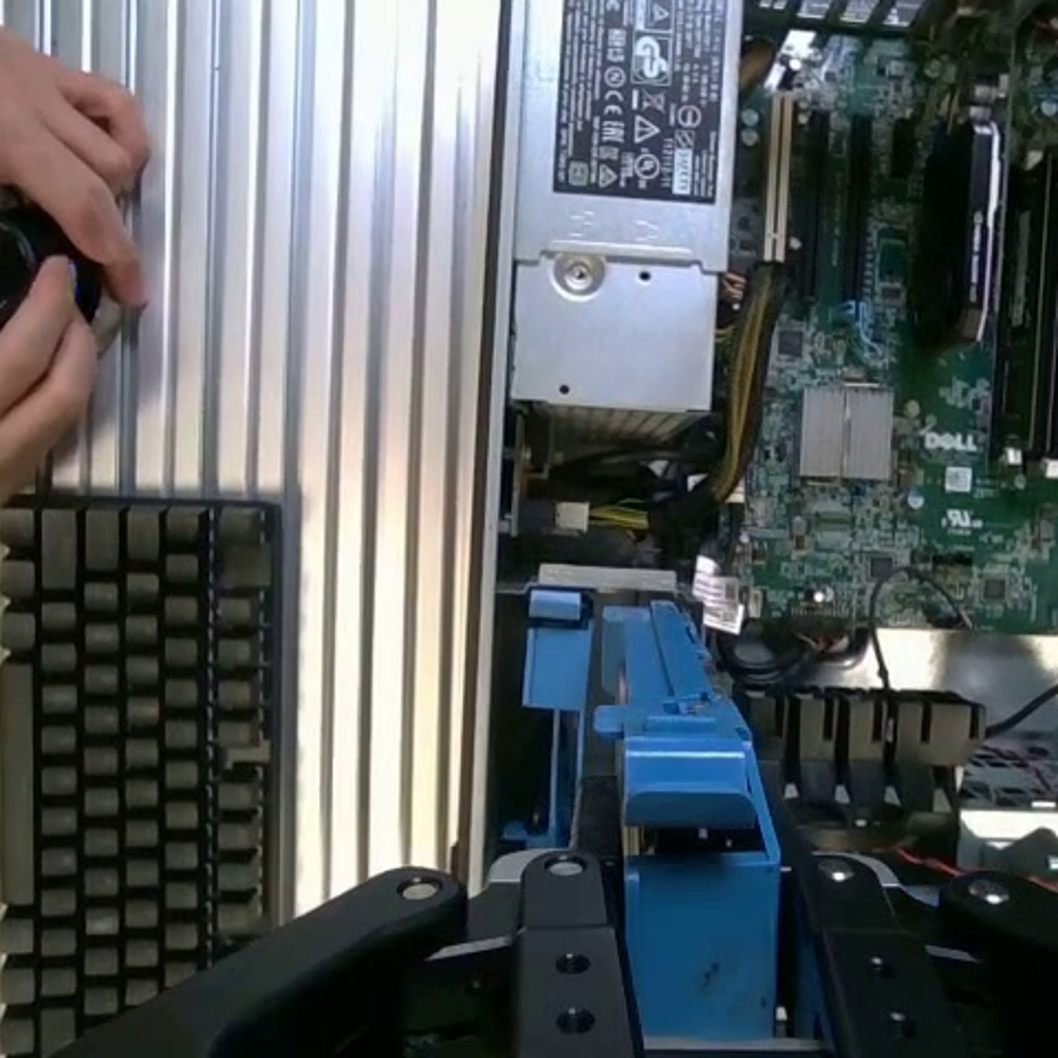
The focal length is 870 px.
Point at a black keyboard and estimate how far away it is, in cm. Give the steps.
Position in the image: (137, 682)
Endpoints: (1, 776), (270, 776)
Apparent size = 270 - 1 = 269 px
Actual size ≈ 12.1 cm
Distance = focal length × actual size / apparent size = 870 × 12.1 / 269 = 39.1 cm
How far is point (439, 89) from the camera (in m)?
0.431
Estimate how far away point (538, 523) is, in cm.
29.8
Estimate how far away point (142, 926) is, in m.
0.406
